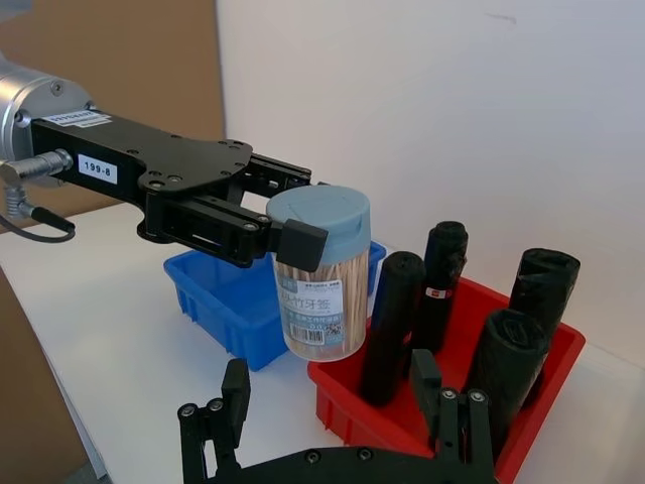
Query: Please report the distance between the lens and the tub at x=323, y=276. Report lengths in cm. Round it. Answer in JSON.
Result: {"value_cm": 18}
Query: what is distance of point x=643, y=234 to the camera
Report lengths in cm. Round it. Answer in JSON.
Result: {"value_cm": 42}
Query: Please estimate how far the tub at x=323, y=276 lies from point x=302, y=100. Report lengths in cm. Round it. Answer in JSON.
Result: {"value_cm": 60}
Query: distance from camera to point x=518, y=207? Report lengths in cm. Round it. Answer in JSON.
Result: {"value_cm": 50}
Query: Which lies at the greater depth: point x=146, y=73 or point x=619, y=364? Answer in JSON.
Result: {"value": "point x=146, y=73"}
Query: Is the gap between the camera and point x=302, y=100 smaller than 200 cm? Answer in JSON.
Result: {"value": true}
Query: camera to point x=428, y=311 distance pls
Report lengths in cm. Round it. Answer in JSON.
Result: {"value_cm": 44}
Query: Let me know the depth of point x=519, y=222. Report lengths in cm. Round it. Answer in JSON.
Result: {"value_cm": 51}
